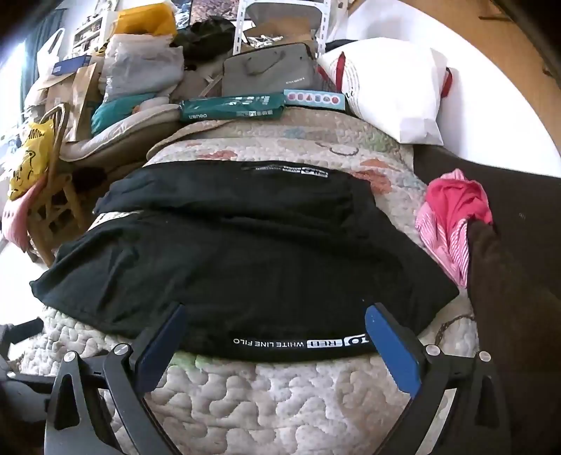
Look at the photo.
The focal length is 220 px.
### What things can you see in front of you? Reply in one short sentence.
I can see a black garment on a quilted cover, a pink cloth, a white pillow-like bag, a green box, a grey bag, plastic bags and a wooden chair.

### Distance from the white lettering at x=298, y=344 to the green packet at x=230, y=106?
about 620 mm

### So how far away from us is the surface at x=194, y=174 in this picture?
about 336 mm

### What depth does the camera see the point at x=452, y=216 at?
about 257 mm

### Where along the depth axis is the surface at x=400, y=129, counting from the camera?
about 441 mm

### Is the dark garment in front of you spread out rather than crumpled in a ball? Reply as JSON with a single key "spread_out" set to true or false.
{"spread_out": true}

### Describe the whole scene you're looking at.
A black long-sleeved garment is laid out on a pale quilted cover with a floral pattern, with your two dark gripper fingers in the foreground. Behind it is a clutter of bags, boxes and a puffy white item, and a pink cloth hangs over something dark on the right. A wooden chair with a yellow bag on it stands on the left.

